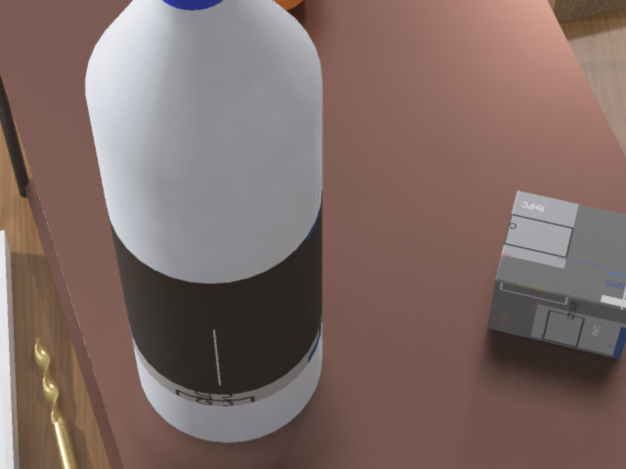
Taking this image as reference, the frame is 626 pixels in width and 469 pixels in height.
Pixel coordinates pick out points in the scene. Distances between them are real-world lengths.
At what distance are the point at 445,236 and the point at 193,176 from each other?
0.918ft

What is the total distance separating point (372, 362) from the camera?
2.972 feet

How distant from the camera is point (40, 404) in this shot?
116.6 centimetres

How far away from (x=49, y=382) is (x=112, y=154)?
49.2 cm

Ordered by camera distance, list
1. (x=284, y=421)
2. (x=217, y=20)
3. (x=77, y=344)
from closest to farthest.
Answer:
(x=217, y=20) < (x=284, y=421) < (x=77, y=344)

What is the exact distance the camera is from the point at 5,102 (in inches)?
45.11

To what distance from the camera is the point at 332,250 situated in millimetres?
937

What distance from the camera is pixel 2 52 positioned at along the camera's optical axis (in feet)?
3.274

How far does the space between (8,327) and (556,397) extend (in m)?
0.403

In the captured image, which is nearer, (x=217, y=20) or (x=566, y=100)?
(x=217, y=20)

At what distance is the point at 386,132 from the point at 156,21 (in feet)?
1.077

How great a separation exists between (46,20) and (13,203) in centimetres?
25.4

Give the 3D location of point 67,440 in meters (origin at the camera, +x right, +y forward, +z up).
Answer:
(-0.148, 1.144, -0.124)

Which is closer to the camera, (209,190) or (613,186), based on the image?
(209,190)

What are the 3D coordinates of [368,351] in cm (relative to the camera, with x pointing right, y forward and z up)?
(2.6, 90.9, -5.6)

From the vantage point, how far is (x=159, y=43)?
660 mm

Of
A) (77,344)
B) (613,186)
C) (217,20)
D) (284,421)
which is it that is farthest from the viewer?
(77,344)

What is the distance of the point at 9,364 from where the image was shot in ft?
3.771

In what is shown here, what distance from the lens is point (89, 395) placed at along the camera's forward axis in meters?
1.153

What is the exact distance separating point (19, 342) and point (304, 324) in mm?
406

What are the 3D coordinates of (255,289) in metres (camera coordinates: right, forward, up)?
(-0.023, 0.763, -0.022)

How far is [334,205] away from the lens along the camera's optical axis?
95.0 cm

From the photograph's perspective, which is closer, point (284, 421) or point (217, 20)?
point (217, 20)
